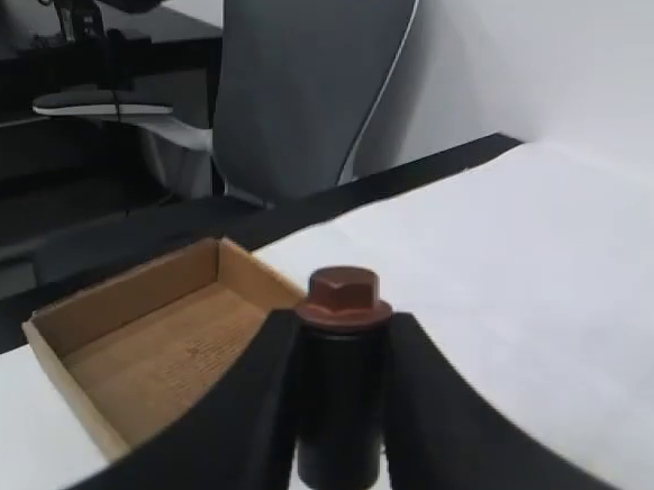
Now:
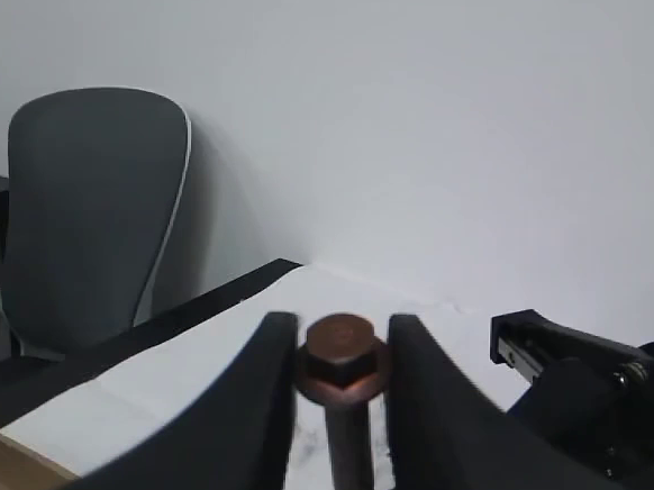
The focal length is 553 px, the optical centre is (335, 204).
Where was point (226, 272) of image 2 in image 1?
[429, 142]
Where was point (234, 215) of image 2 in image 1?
[450, 79]
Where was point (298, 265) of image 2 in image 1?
[521, 142]
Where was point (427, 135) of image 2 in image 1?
out of view
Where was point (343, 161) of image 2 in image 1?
[608, 20]
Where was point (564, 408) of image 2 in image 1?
out of view
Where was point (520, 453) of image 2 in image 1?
on the gripper
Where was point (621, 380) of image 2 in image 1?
out of view
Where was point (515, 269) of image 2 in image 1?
out of view
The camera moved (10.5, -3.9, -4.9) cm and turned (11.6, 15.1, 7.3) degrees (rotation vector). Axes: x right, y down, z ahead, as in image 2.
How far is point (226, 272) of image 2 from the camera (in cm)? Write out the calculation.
Match in image 1: (429, 142)
Lens distortion: small
Corrected for the turn = (429, 142) rotated by (-11.6, -15.1, -7.3) degrees = (281, 253)
Disparity in x = 281 - 226 = 55 px
Pixels from centre = 281 - 335 = -54 px
Depth = (focal length × move right - pixels from centre × move ahead) / disparity = (553 × 10.5 - (-54) × (-4.9)) / 55 = (5806.5 - 264.6) / 55 = 5541.9 / 55 = 100.8 cm
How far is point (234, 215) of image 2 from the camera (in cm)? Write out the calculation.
Match in image 1: (450, 79)
Lens distortion: small
Corrected for the turn = (450, 79) rotated by (-11.6, -15.1, -7.3) degrees = (292, 191)
Disparity in x = 292 - 234 = 58 px
Pixels from centre = 292 - 335 = -43 px
Depth = (focal length × move right - pixels from centre × move ahead) / disparity = (553 × 10.5 - (-43) × (-4.9)) / 58 = (5806.5 - 210.7) / 58 = 5595.8 / 58 = 96.5 cm
